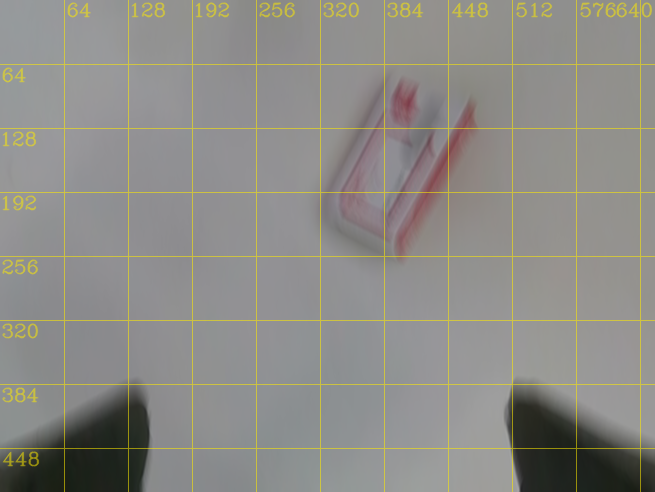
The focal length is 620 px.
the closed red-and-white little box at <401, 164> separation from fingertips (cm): 16.1
